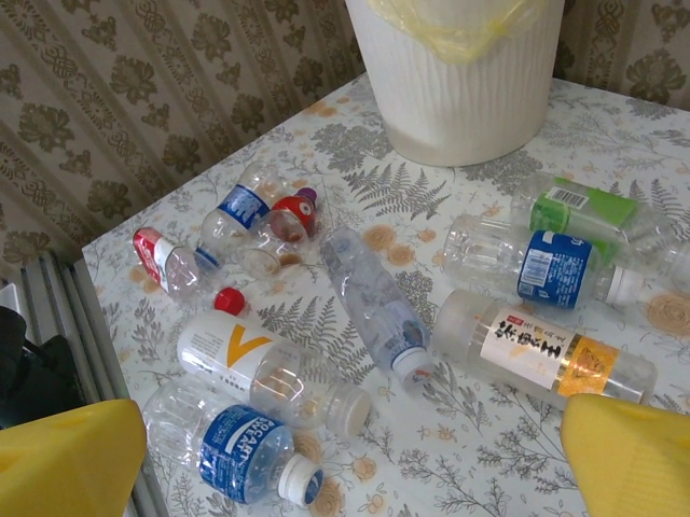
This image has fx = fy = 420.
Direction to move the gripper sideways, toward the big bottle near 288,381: left.
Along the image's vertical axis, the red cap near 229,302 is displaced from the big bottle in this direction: up.
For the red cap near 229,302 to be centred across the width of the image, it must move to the right.
